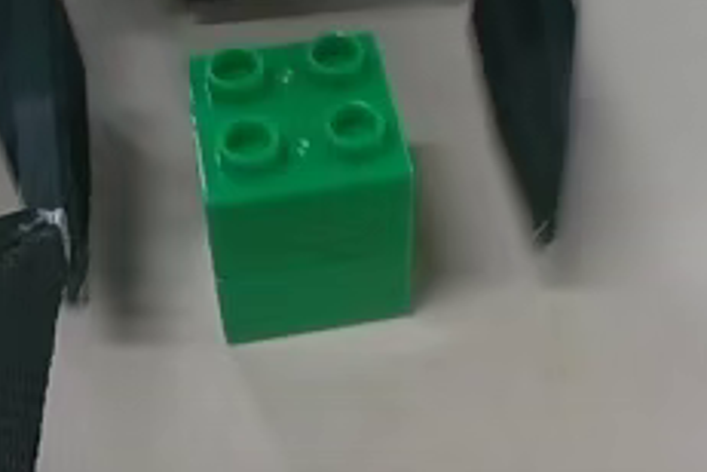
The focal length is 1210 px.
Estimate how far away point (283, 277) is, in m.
0.186
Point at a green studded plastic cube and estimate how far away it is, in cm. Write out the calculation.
Location: (301, 139)
Endpoints: (288, 47), (330, 326)
Apparent span = √((330 − 288)² + (326 − 47)²) = 282 px
Actual span ≈ 4.5 cm
Depth = focal length × actual span ÷ apparent span = 1210 × 4.5 ÷ 282 = 19.3 cm
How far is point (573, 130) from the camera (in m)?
0.224
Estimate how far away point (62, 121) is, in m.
0.191
